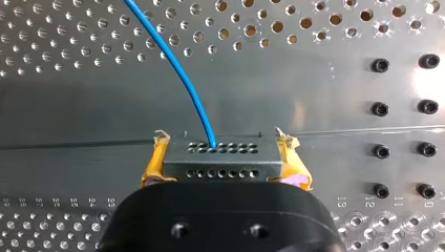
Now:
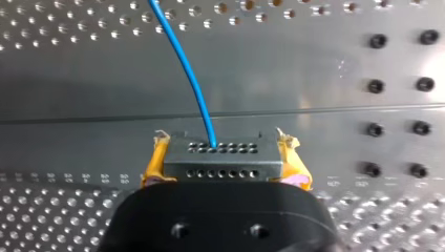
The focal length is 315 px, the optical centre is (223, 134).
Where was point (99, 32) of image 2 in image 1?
[102, 57]
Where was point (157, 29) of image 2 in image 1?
[161, 55]
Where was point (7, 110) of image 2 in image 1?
[10, 136]
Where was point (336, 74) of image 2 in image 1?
[337, 96]
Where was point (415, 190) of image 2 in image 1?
[423, 210]
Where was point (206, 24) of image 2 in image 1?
[209, 50]
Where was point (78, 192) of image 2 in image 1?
[84, 217]
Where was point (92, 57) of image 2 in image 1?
[96, 82]
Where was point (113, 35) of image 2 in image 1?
[117, 60]
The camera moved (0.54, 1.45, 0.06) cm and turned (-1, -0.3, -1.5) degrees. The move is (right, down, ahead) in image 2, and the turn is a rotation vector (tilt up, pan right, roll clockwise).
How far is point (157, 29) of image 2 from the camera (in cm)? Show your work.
In image 1: (161, 55)
Lens distortion: small
Corrected for the turn = (161, 55) rotated by (1, 0.3, 1.5) degrees = (165, 48)
Parallax in y = 48 - 29 = 19 px
Pixels from centre = 48 - 134 = -86 px
Depth = (focal length * move down - pixels from centre * move ahead) / parallax = (315 * 1.45 - (-86) * 0.06) / 19 = (456.75 - (-5.16)) / 19 = 461.91 / 19 = 24.3 cm
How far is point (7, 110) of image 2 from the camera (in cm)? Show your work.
In image 1: (10, 136)
Lens distortion: small
Corrected for the turn = (10, 136) rotated by (1, 0.3, 1.5) degrees = (12, 125)
Parallax in y = 125 - 110 = 15 px
Pixels from centre = 125 - 134 = -9 px
Depth = (focal length * move down - pixels from centre * move ahead) / parallax = (315 * 1.45 - (-9) * 0.06) / 15 = (456.75 - (-0.54)) / 15 = 457.29 / 15 = 30.5 cm
